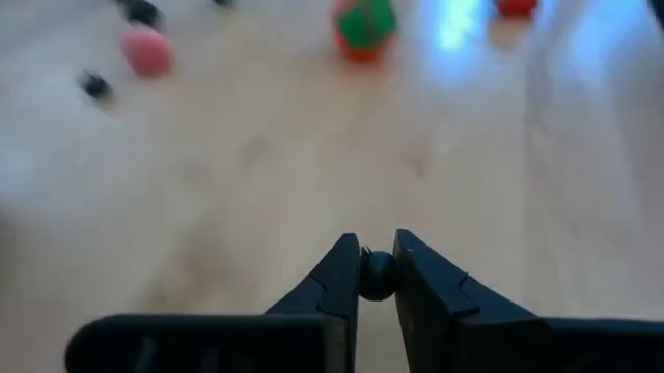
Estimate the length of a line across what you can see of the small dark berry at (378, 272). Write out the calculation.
True span ≈ 1.4 cm
Endpoints: (377, 301), (380, 251)
Span in the image = sqrt((380 - 377)^2 + (301 - 251)^2) = 50 px
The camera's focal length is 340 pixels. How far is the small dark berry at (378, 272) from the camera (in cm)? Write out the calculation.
Depth = focal length * true span / span in the image = 340 * 1.4 / 50 = 9.5 cm
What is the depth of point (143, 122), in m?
0.20
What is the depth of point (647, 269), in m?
0.14
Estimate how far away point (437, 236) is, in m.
0.15
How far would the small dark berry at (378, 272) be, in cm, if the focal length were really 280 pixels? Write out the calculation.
Depth = focal length * true span / span in the image = 280 * 1.4 / 50 = 7.8 cm
